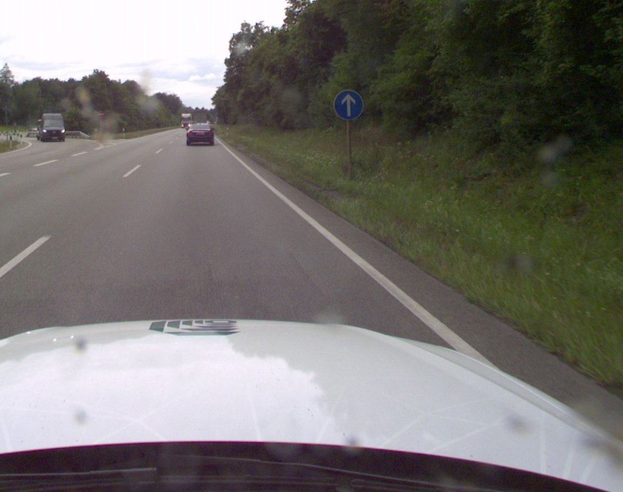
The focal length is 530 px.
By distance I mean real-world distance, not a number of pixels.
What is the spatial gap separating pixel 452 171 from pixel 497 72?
2578 millimetres

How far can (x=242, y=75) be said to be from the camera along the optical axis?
5697cm

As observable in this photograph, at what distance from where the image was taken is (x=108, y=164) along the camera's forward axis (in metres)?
17.8

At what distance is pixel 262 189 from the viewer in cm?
1164

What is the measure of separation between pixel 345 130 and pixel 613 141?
16.3m

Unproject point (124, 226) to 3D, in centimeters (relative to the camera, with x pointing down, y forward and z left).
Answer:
(-21, 736, 266)

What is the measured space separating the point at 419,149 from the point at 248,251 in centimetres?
1125

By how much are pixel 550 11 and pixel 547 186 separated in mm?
2995

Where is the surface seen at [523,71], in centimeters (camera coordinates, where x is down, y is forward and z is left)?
(-341, 1117, -402)

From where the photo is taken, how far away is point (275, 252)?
6140 millimetres

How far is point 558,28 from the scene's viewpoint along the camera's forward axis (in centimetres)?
964

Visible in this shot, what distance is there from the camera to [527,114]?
432 inches

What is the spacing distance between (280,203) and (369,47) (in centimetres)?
1571

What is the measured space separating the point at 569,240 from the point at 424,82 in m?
10.5

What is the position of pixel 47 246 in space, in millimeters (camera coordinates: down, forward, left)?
(82, 6068, 3168)

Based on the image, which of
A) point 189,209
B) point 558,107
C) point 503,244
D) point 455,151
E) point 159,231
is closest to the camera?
point 503,244

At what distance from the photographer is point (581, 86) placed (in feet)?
34.2

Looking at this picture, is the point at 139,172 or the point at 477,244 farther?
the point at 139,172

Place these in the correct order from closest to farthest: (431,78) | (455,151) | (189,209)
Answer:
1. (189,209)
2. (455,151)
3. (431,78)

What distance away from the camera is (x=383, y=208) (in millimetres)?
9516

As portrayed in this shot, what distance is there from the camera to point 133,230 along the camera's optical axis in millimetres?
7083

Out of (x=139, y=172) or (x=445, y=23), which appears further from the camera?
(x=139, y=172)

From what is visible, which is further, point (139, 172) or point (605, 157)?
point (139, 172)
